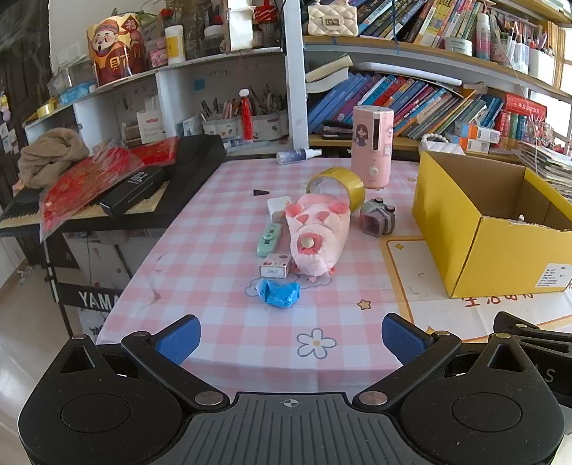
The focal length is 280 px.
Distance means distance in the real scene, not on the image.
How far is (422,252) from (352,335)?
0.603 feet

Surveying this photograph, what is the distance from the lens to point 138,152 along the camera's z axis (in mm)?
708

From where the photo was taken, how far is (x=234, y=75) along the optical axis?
896 mm

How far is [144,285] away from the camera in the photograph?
1.172 feet

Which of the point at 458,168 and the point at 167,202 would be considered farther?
the point at 167,202

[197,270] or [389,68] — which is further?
[389,68]

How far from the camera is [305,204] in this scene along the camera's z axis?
14.95 inches

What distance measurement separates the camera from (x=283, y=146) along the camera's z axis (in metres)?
0.838

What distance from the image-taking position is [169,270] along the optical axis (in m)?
0.384

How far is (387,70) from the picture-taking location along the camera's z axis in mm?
628

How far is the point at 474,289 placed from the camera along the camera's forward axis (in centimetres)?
28.6

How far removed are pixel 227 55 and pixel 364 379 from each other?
802 mm

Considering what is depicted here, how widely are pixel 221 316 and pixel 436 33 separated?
2.877ft

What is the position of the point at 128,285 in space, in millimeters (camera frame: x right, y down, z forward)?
(-232, 75, 360)

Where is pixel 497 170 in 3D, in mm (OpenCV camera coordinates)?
(384, -121, 395)

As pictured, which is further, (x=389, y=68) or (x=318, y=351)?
(x=389, y=68)

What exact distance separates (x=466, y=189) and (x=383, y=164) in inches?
6.95

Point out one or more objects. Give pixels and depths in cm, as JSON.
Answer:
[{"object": "pink plush pig", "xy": [317, 230], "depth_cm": 33.0}, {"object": "small white-and-red box", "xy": [274, 267], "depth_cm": 32.5}, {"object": "spray bottle", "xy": [299, 155], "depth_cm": 69.7}, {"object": "keyboard piano", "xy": [155, 199], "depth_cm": 56.3}, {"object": "yellow tape roll", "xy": [339, 183], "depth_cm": 41.6}, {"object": "crumpled blue wrapper", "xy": [277, 293], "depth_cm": 30.6}]
